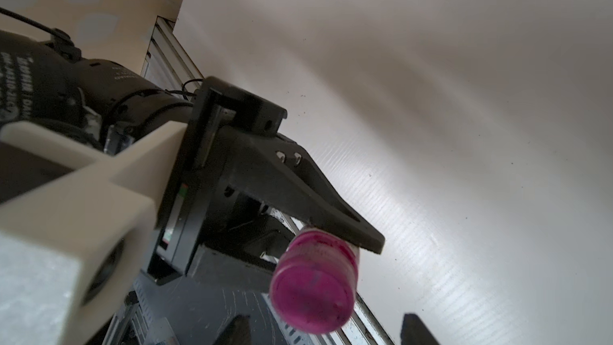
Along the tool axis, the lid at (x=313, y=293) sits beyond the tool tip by 11 millimetres.
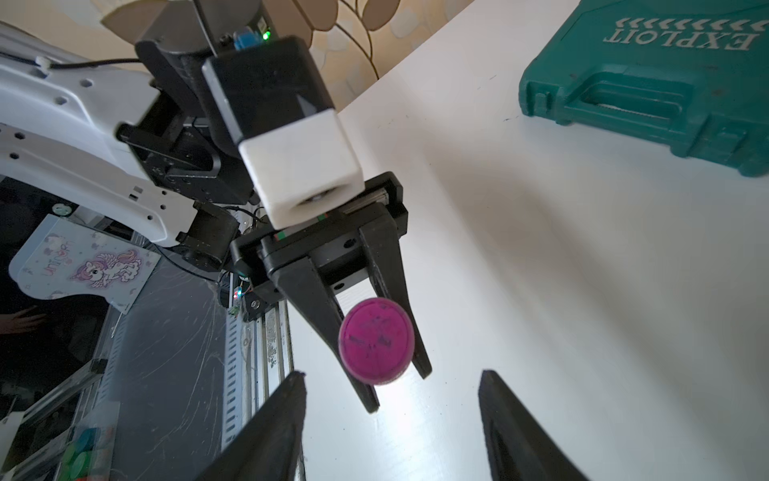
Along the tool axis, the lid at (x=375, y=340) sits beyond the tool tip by 28 millimetres.
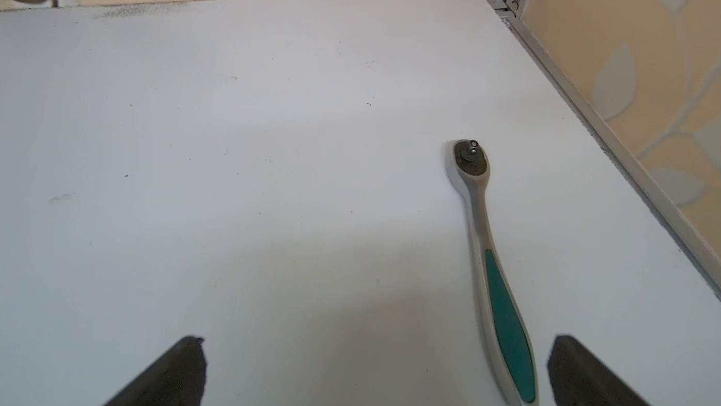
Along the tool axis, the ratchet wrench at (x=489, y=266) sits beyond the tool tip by 110 millimetres.
